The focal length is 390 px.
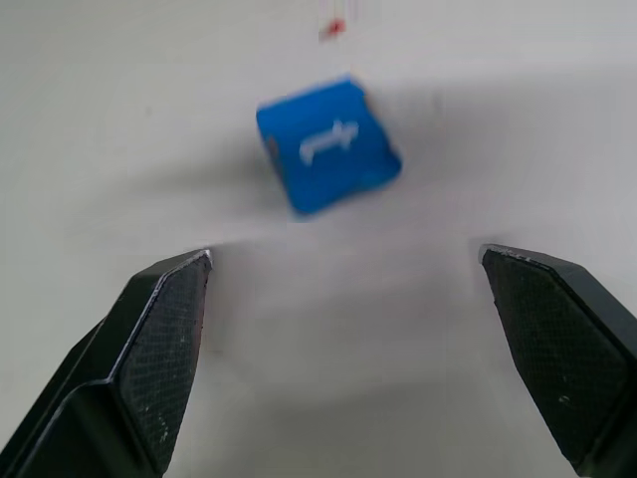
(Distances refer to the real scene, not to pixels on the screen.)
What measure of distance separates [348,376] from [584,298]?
0.172 feet

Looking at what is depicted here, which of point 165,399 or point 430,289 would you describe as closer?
point 165,399

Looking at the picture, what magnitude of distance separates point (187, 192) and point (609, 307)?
0.10 meters

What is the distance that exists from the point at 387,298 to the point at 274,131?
5.5 cm

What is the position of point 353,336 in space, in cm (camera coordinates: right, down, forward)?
(0.9, 2.4, 9.8)

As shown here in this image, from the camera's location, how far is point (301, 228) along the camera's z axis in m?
0.10

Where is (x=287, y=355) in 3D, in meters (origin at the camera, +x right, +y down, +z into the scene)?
(-0.007, 0.028, 0.096)

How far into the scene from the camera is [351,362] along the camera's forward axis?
95mm

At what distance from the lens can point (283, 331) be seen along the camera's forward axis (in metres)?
0.10

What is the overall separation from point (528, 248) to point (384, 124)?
5.2 cm

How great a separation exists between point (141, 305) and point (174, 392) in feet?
0.06

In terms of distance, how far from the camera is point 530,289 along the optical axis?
7.8 centimetres

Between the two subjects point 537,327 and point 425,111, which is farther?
point 425,111

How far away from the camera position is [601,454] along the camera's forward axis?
62mm

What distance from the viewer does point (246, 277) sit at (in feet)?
0.33

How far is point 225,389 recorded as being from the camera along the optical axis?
0.09 meters

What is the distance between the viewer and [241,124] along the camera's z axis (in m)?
0.11

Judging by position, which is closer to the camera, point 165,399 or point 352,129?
point 165,399

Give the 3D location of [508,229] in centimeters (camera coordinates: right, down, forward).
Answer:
(5.2, -0.3, 10.7)

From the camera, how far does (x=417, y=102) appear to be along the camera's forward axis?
117mm

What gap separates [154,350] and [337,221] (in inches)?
2.24
